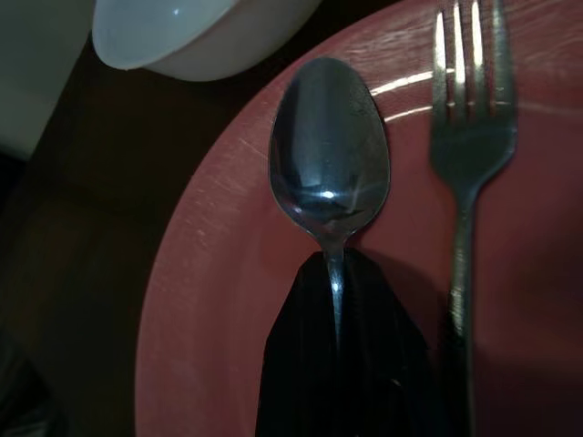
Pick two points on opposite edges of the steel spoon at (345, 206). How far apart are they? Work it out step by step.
Physical size: about 3.1 cm
Edges: (280, 206), (382, 206)
Size in the image = 382 - 280 = 102 px
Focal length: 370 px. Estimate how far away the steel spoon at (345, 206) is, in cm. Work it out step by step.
Distance = focal length * physical size / size in the image = 370 * 3.1 / 102 = 11.2 cm
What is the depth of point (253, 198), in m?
0.129
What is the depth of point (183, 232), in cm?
14.5
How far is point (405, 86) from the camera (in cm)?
10.9
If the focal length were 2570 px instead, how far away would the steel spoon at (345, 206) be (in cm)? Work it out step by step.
Distance = focal length * physical size / size in the image = 2570 * 3.1 / 102 = 78.1 cm
